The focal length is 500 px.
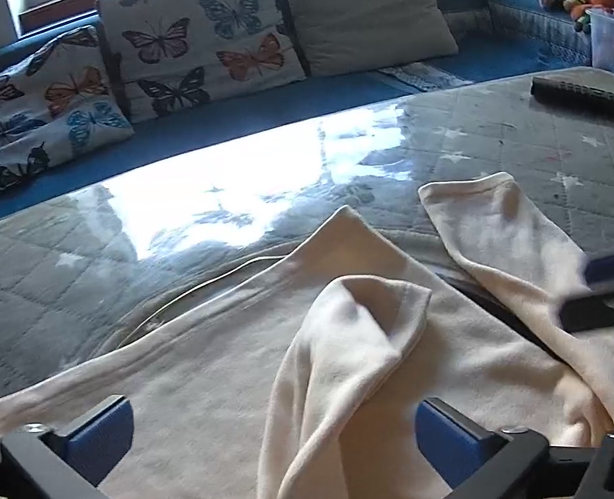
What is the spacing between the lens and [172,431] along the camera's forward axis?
22.8 centimetres

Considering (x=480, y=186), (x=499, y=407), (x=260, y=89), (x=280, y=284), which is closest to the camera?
(x=499, y=407)

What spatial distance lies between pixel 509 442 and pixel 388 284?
178 mm

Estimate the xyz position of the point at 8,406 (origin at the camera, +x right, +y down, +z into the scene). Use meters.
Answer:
(-0.162, 0.083, 0.224)

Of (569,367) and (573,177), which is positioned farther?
(573,177)

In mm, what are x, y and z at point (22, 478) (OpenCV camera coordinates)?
(-48, 38, 67)

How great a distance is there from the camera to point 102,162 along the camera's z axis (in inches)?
51.14

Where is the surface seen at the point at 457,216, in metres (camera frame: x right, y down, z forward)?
(0.110, -0.025, 0.350)

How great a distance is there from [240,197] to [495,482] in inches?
13.85

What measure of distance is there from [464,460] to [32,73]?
1.686 metres

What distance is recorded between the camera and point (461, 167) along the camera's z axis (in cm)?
41.2

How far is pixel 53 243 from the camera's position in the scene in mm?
383

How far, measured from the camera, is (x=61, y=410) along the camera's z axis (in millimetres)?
234

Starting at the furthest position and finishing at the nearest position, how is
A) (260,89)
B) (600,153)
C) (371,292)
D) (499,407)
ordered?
(260,89)
(600,153)
(371,292)
(499,407)

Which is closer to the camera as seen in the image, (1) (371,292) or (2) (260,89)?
(1) (371,292)

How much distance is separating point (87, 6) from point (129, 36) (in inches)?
17.60

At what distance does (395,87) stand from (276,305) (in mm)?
1415

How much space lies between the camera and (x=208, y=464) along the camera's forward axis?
0.212 meters

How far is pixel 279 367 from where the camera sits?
0.240 meters

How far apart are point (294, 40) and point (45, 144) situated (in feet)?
3.075

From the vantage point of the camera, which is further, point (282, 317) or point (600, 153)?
point (600, 153)

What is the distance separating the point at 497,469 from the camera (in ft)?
0.260

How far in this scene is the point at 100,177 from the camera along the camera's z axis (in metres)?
1.233
